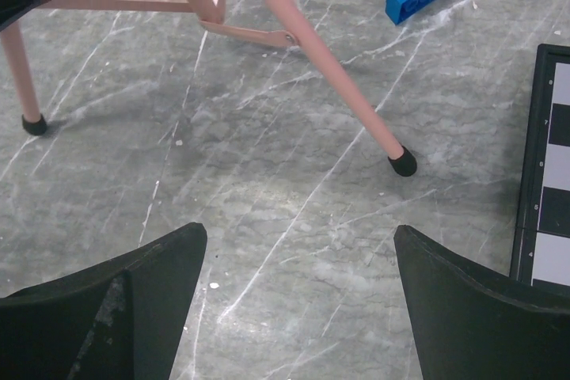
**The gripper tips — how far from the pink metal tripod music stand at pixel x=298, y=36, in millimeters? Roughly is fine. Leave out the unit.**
123

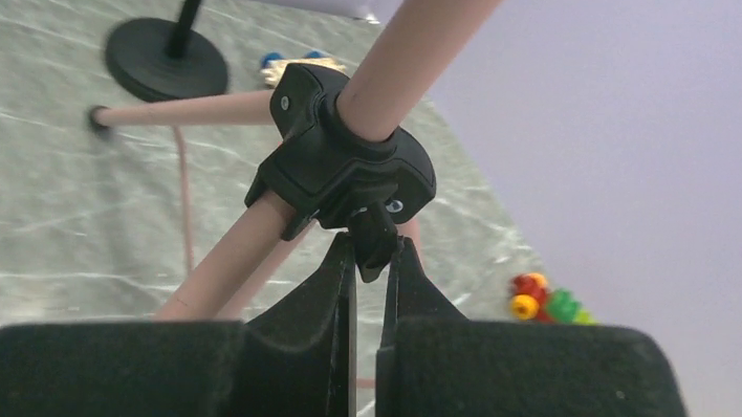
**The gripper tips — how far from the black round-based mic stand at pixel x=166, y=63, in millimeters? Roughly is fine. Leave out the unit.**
379

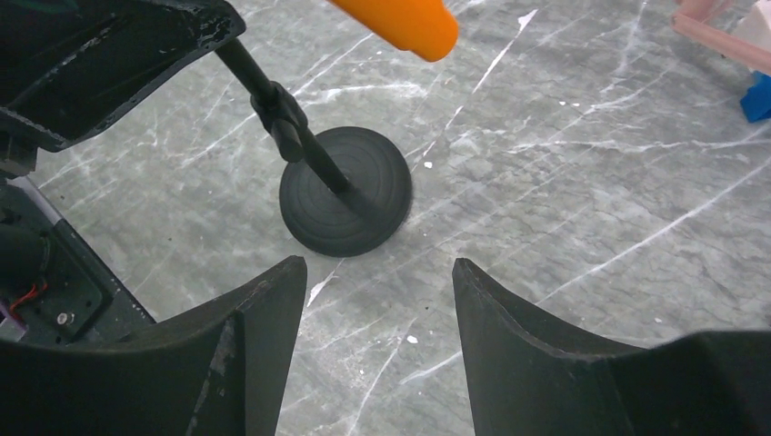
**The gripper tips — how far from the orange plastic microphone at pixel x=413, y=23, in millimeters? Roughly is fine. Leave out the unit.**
104

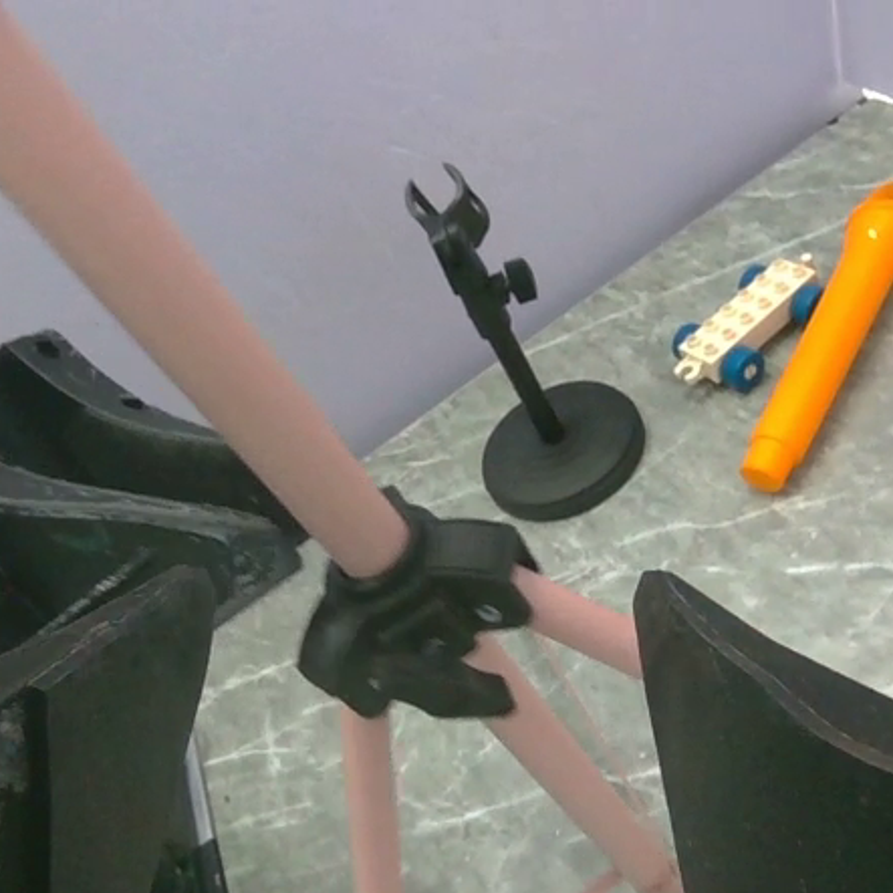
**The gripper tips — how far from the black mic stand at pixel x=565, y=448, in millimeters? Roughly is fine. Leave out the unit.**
444

